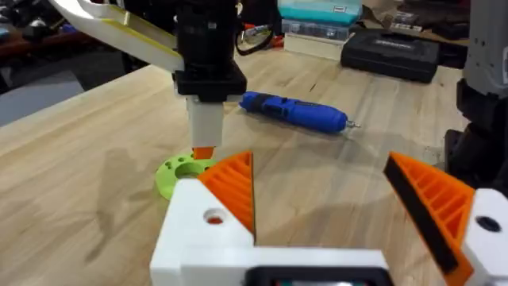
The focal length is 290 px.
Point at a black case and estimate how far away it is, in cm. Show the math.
Location: (389, 51)
Opposite edges: (344, 44), (437, 63)
Size in the image = √((437 − 344)² + (63 − 44)²) = 95 px
True size ≈ 22.7 cm
Depth = focal length × true size / size in the image = 290 × 22.7 / 95 = 69.3 cm
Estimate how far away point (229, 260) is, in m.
0.087
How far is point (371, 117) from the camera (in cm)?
57.2
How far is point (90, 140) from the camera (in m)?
0.482
